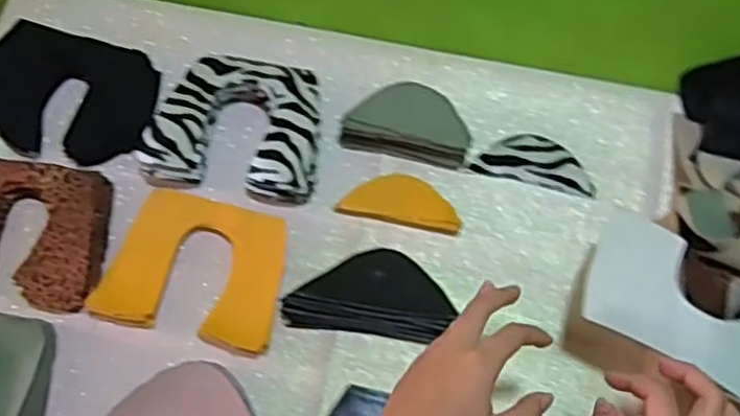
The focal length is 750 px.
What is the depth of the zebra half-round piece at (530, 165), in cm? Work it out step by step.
Endpoints: (468, 161), (595, 188)
Real span ≈ 12.1 cm
Span in pixels = √((595 - 468)² + (188 - 161)²) = 130 px
Distance = focal length · real span / span in pixels = 750 · 12.1 / 130 = 69.8 cm
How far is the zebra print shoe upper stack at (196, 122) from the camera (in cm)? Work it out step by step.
Endpoints: (135, 149), (318, 149)
Real span ≈ 17.1 cm
Span in pixels = 318 - 135 = 183 px
Distance = focal length · real span / span in pixels = 750 · 17.1 / 183 = 70.1 cm
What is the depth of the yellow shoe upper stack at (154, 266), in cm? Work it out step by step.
Endpoints: (103, 273), (275, 316)
Real span ≈ 15.5 cm
Span in pixels = √((275 - 103)² + (316 - 273)²) = 177 px
Distance = focal length · real span / span in pixels = 750 · 15.5 / 177 = 65.7 cm
